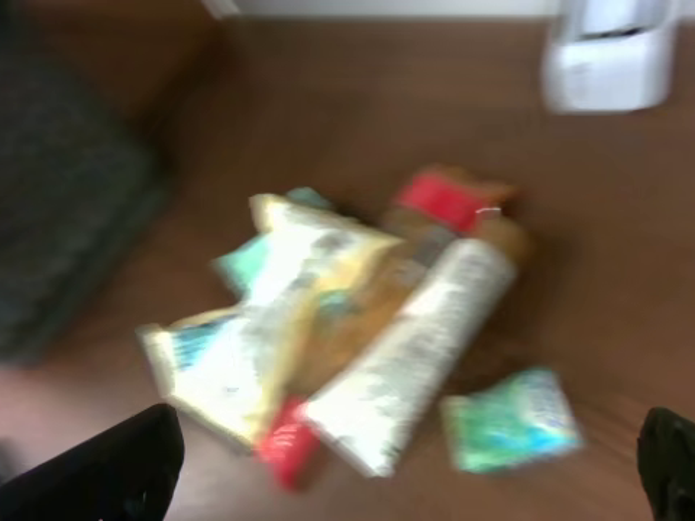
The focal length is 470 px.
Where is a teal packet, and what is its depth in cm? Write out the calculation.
Pixel: (510, 426)
Endpoints: (495, 385), (522, 463)
Size in pixels = sqrt((522 - 495)**2 + (463 - 385)**2) = 83 px
True size ~ 5.2 cm
Depth = focal length * true size / size in pixels = 470 * 5.2 / 83 = 29.4 cm
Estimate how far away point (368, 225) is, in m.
0.489
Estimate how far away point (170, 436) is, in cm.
9.2
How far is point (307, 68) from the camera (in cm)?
72.4
